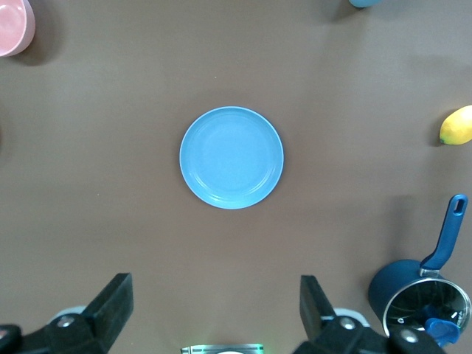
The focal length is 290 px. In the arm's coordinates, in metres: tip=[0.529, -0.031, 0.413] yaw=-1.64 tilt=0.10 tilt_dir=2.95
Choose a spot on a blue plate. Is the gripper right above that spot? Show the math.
Blue plate: at (231, 151)
Spot straight below the gripper: (232, 164)
Gap right in the image ≈ -0.001 m
Gap up in the image ≈ 0.025 m
Image right, in the arm's axes = (cos(yaw), sin(yaw)) = (cos(-1.64), sin(-1.64)) = (-0.069, -0.998)
Image up, in the arm's axes = (-sin(yaw), cos(yaw)) = (0.998, -0.069)
Move = gap right · image right + gap up · image up = -0.001 · (-0.069, -0.998) + 0.025 · (0.998, -0.069) = (0.025, -0.001) m
New position = tip + move = (0.529, -0.031) + (0.025, -0.001) = (0.554, -0.032) m
Distance to move = √(0.025² + (-0.001)²) = 0.025 m
Lined up (within 0.02 m)? 0.025 ≥ 0.02, so no
